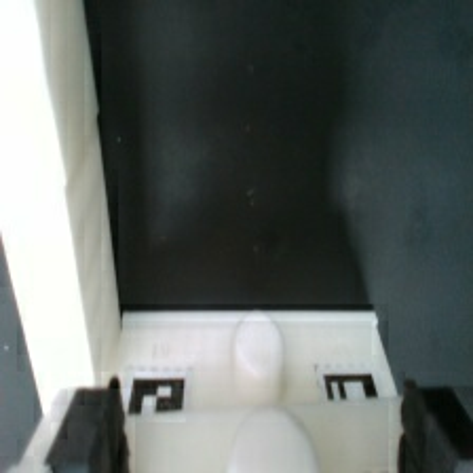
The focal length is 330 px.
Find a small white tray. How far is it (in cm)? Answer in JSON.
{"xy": [233, 402], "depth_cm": 11.1}
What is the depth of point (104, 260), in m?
0.126
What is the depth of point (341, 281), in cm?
14.7
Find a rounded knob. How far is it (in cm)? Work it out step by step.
Pixel: (258, 349)
Endpoints: (233, 361), (281, 361)
Span in pixels = 281 - 233 = 48 px
True span ≈ 1.6 cm
Depth = focal length · true span / span in pixels = 330 · 1.6 / 48 = 11.0 cm
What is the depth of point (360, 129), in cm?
12.5
